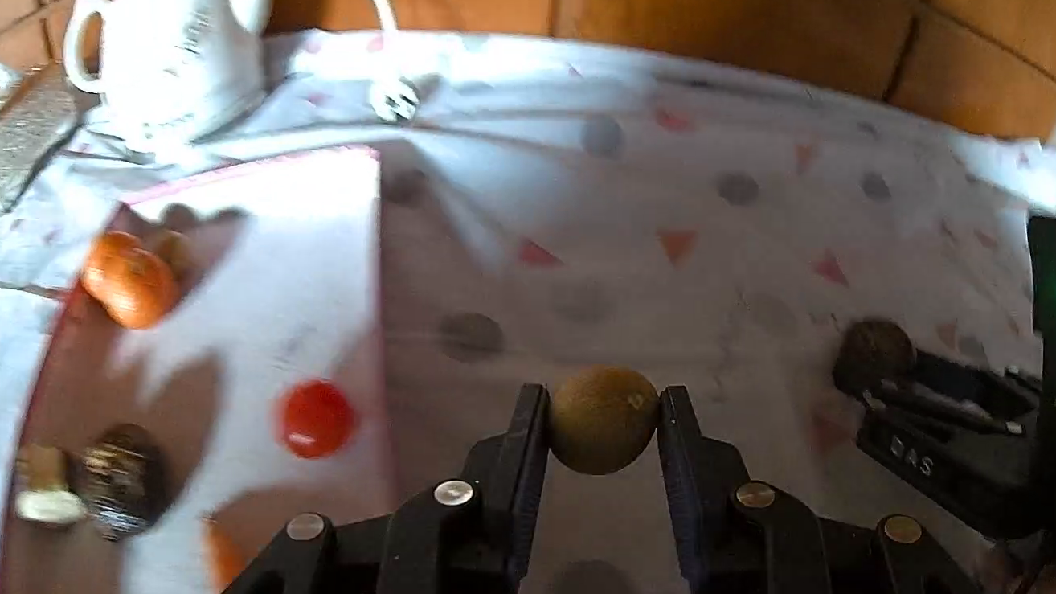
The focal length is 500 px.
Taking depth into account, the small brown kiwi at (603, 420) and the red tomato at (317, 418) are 10 cm apart.
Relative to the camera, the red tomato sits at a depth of 14 cm.
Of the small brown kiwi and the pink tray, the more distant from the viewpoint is the pink tray.
